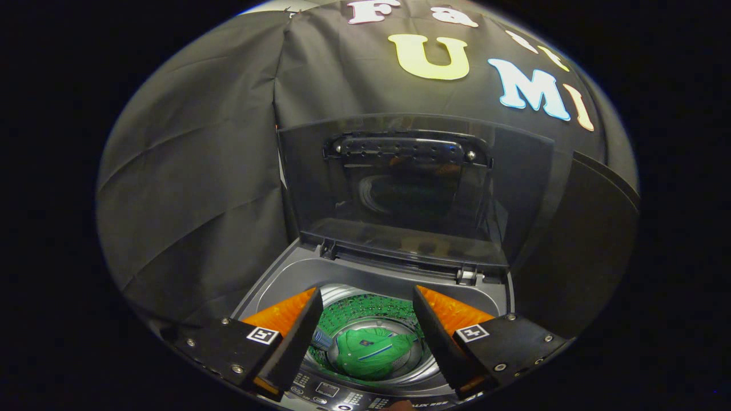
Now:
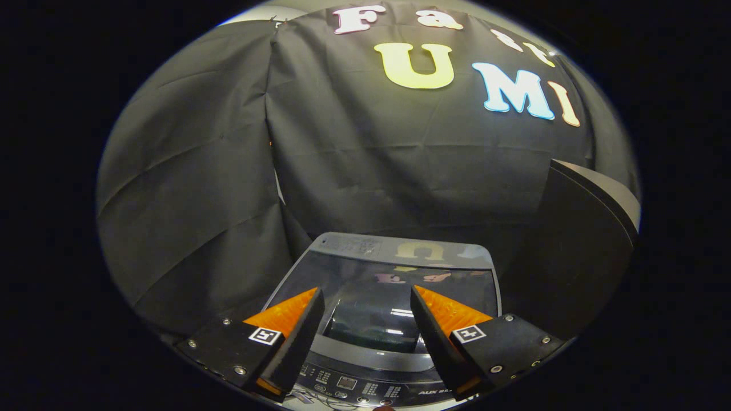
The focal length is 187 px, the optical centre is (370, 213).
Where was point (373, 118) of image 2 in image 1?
[384, 104]
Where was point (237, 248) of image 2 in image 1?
[234, 232]
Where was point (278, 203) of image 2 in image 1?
[279, 187]
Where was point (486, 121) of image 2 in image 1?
[501, 116]
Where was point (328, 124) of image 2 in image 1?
[336, 109]
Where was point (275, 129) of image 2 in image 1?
[282, 112]
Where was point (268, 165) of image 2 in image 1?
[272, 149]
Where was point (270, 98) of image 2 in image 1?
[279, 82]
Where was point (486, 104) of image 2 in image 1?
[502, 99]
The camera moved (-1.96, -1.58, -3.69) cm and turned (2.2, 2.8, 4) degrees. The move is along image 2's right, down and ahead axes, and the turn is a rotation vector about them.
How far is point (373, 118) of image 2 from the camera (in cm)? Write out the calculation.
In image 1: (384, 104)
Lens distortion: too large to triangulate
Depth by eye ≈ 60.4 cm
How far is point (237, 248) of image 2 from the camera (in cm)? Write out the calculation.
In image 1: (234, 232)
Lens distortion: too large to triangulate
Depth by eye ≈ 53.8 cm
